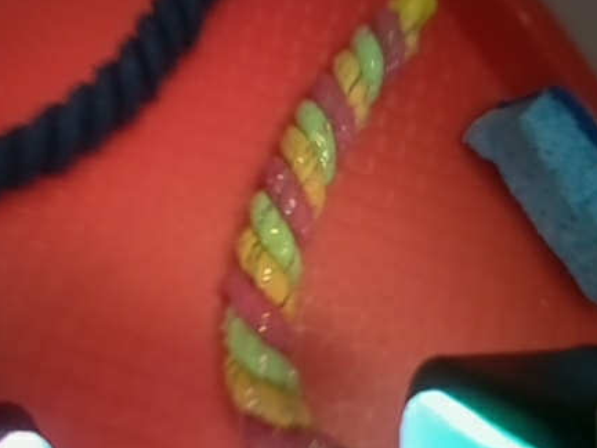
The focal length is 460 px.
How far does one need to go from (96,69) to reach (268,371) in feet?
0.309

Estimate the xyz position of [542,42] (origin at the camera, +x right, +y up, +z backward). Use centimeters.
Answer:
(7.5, 5.6, -14.7)

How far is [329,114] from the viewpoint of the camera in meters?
0.130

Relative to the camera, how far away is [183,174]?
13.0cm

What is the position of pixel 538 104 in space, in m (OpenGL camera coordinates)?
(0.063, 0.031, -0.127)

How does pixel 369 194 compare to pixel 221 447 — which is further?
pixel 369 194

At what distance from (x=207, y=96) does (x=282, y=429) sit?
9.6cm

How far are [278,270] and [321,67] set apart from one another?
7.0 centimetres

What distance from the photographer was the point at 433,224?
0.138m

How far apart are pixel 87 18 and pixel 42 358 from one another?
0.106m

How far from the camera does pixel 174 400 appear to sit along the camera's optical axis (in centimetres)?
11.3

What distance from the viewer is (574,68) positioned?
0.480ft

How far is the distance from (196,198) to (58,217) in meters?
0.040

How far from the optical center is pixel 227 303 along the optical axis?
12.2cm

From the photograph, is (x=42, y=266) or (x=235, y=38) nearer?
(x=42, y=266)

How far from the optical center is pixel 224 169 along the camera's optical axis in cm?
13.2

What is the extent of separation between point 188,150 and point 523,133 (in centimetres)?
9.1

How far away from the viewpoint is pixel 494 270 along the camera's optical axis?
13.7cm

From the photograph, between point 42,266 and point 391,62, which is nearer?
point 42,266

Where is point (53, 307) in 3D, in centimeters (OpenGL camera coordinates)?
(-6.6, -2.2, -11.4)

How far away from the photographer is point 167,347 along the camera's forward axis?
0.382 feet
